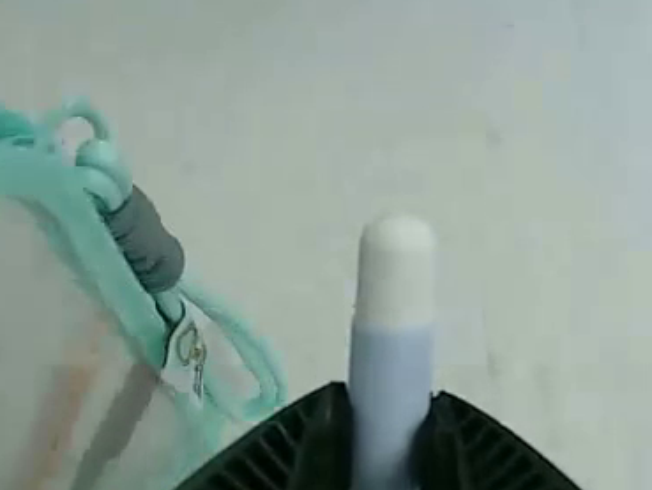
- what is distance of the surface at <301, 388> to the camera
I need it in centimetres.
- 33.5 cm.
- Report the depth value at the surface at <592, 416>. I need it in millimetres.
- 321 mm or so.
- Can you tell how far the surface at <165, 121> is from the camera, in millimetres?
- About 403 mm from the camera.
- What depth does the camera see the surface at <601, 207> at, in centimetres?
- About 37.0 cm from the camera.
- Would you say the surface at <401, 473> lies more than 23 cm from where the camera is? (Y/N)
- N
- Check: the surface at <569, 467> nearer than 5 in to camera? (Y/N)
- N
